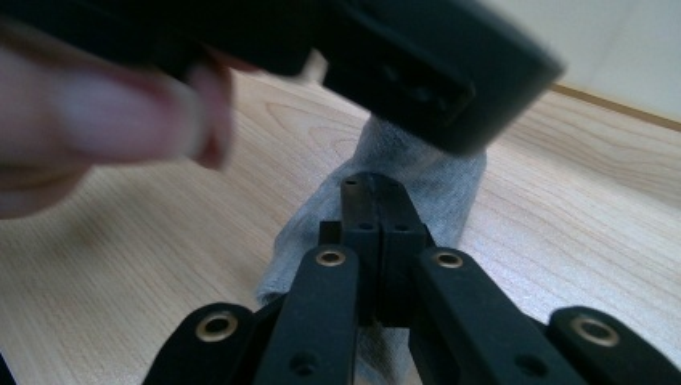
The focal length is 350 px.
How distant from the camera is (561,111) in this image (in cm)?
15.3

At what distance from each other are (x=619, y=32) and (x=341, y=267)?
0.137 metres

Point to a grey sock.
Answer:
(434,182)

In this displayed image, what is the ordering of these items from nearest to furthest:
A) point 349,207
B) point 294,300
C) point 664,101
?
point 294,300 < point 349,207 < point 664,101

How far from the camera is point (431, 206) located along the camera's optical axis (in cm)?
10.5

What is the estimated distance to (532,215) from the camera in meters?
0.125

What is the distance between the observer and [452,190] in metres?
0.107

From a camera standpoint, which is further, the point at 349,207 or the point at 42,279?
the point at 42,279

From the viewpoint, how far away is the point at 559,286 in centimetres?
11.0

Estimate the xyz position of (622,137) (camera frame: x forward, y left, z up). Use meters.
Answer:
(0.141, -0.115, 0.022)

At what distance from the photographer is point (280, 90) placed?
0.598 feet

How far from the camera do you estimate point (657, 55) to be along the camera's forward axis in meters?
0.125

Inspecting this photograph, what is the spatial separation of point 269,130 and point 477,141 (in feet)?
0.400

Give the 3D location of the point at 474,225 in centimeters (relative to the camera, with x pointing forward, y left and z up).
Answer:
(12.5, -4.8, -1.2)

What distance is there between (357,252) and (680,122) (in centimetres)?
14.7

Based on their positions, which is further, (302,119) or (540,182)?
(302,119)

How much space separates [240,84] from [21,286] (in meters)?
0.129

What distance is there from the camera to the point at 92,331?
0.118 metres
